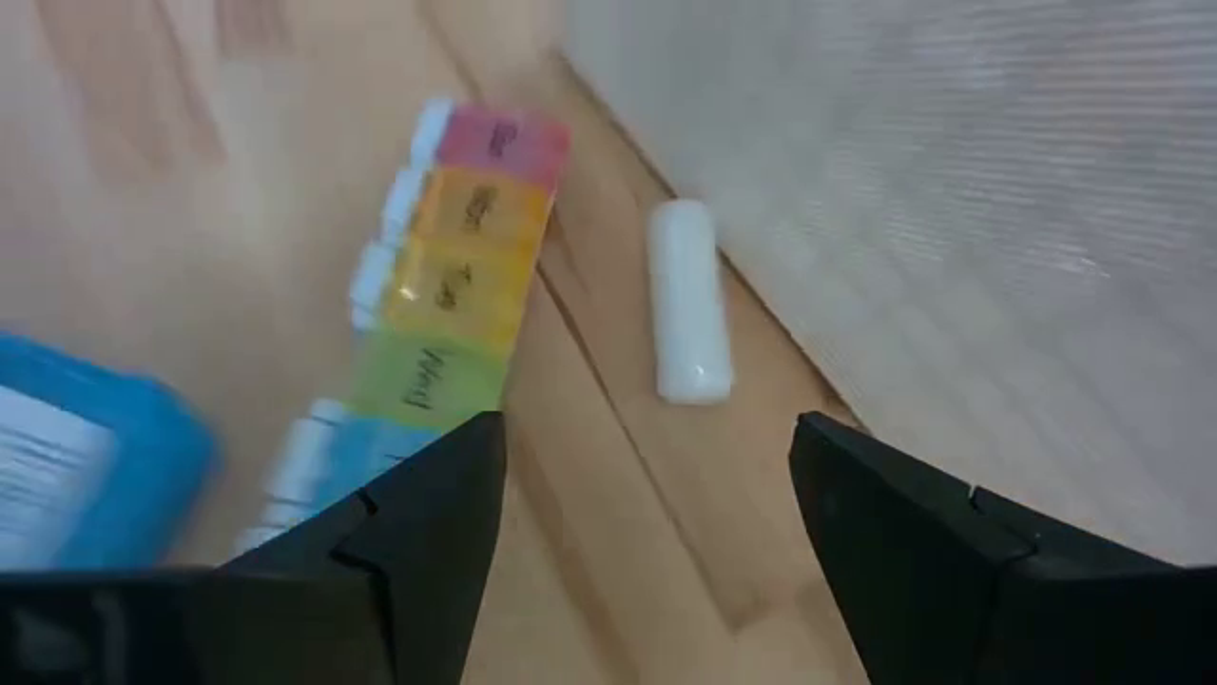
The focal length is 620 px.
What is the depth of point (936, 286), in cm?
17.6
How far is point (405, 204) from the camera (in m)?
0.228
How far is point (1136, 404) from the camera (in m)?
0.147
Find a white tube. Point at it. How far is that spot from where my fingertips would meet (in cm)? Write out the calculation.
Where the fingertips would meet: at (665, 445), depth ≈ 10.9 cm
White tube: at (695, 371), depth ≈ 22.4 cm
Forward = object depth - fingertip depth = 22.4 - 10.9 = 11.5 cm
Right of the fingertips ≈ 2.2 cm
Down from the fingertips ≈ -0.7 cm
Total distance = sqrt(forward^2 + right^2 + down^2) = sqrt(11.5^2 + 2.2^2 + (-0.7)^2) = 11.7 cm
